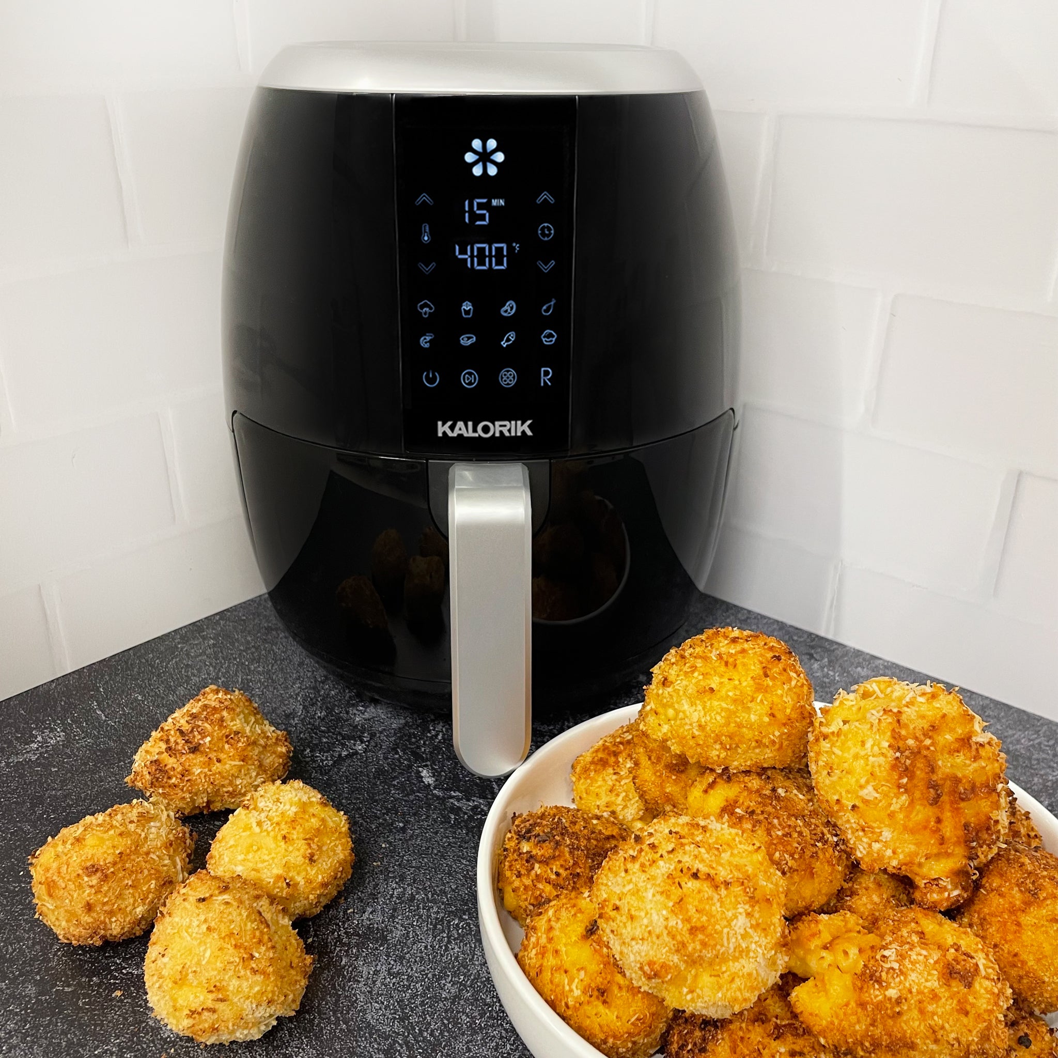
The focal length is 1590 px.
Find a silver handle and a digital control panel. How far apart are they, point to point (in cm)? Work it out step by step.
Silver handle: pixel (491, 613), depth ≈ 70.1 cm
Digital control panel: pixel (483, 271), depth ≈ 68.4 cm
Difference in the image plane ≈ 14.9 cm
Depth difference = 70.1 − 68.4 = 1.7 cm
Total distance = √(difference in the image plane² + depth difference²) = √(14.9² + 1.7²) = 15.0 cm
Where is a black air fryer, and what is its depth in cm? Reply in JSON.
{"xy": [482, 366], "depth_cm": 69.7}
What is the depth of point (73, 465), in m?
0.857
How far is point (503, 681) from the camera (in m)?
0.713
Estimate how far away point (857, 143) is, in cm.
83.0
